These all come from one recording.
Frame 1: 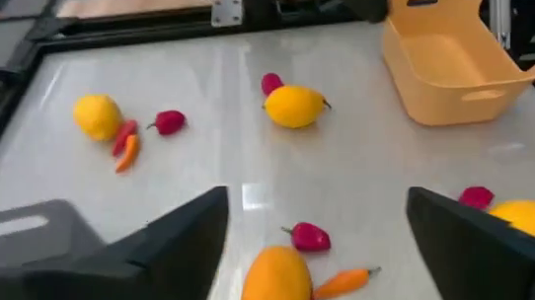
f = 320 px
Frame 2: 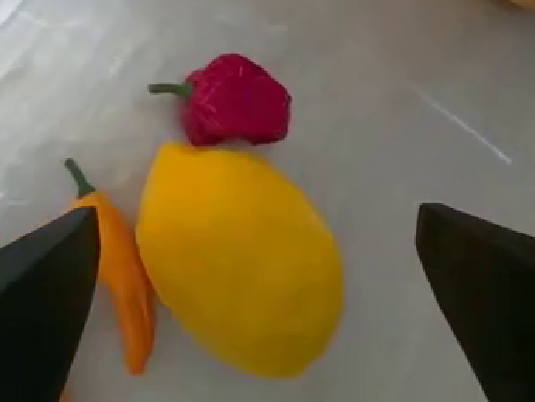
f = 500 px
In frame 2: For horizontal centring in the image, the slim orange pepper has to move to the right.
